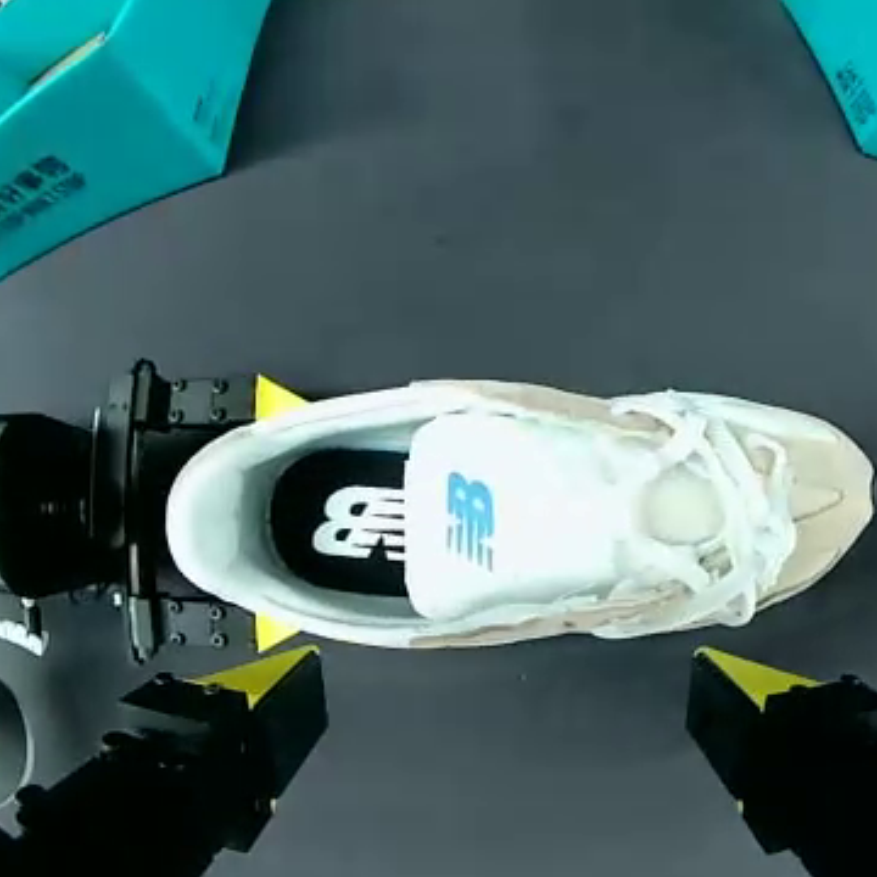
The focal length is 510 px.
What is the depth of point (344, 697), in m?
0.245
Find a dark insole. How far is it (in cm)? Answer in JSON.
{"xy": [337, 505], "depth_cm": 20.2}
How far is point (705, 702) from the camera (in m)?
0.100
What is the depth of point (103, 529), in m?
0.167
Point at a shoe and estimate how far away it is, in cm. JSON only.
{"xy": [422, 515], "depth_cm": 14.1}
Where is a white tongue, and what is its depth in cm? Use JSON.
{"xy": [520, 505], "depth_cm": 14.6}
